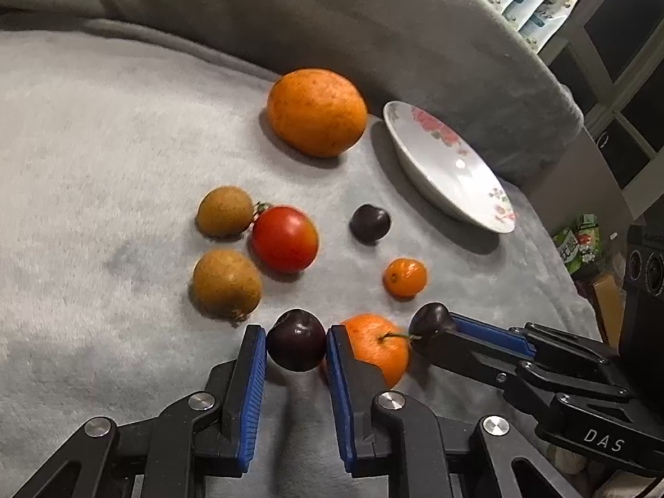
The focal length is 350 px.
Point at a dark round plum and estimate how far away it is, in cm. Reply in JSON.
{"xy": [295, 341], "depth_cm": 11.9}
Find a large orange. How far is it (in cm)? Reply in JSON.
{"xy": [314, 108], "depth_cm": 20.9}
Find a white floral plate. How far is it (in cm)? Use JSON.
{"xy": [444, 168], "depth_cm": 35.7}
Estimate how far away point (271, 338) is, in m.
0.124
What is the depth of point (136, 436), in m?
0.068
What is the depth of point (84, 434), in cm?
6.1
